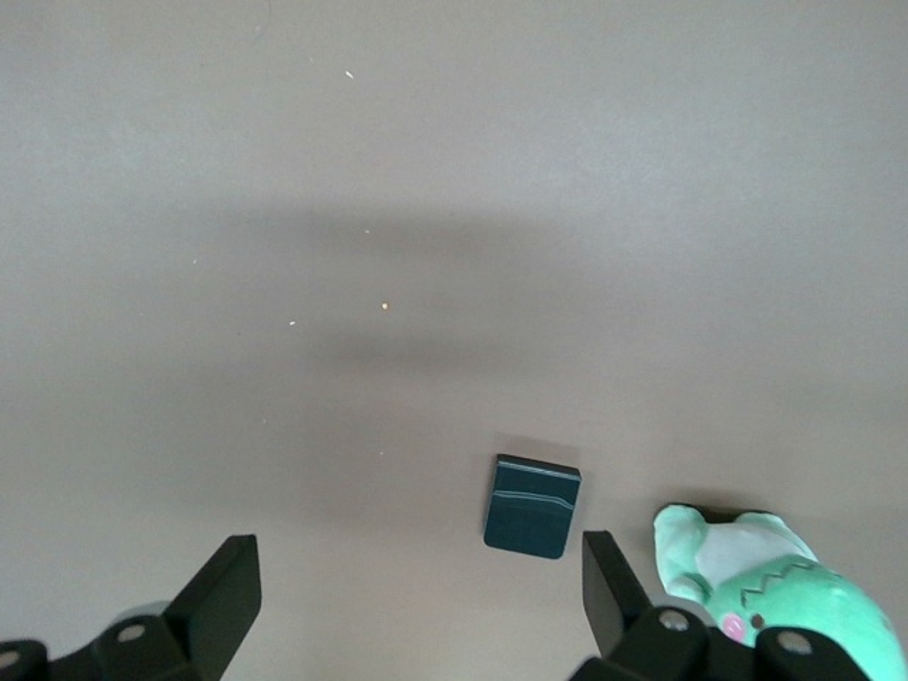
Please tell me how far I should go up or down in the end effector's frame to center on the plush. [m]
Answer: 0.105 metres down.
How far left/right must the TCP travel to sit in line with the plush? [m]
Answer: Looks like 0.198 metres right.
